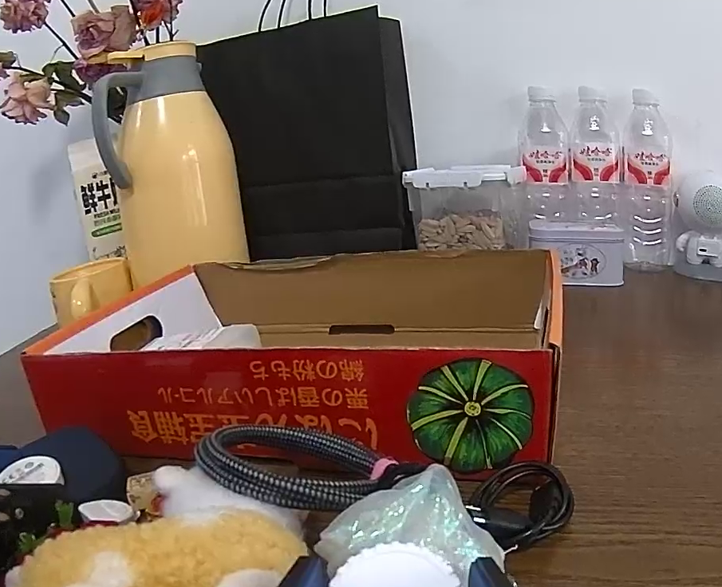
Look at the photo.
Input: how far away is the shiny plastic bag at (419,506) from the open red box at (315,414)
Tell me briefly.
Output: roughly 0.140 metres
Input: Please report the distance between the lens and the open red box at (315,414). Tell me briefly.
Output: It's about 0.290 metres away.
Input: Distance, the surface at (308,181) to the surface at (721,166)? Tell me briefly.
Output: They're about 0.519 metres apart.
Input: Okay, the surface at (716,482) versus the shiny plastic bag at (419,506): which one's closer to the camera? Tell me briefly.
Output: The shiny plastic bag at (419,506) is closest.
